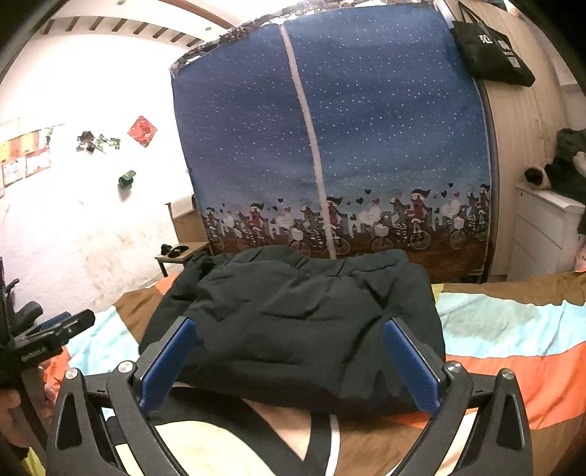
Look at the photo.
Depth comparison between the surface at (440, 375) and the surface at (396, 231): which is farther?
surface at (396, 231)
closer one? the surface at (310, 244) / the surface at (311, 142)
surface at (311, 142)
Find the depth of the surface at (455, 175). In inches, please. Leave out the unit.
27.6
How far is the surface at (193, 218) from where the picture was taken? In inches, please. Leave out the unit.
58.4
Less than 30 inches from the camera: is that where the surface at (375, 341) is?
Yes.
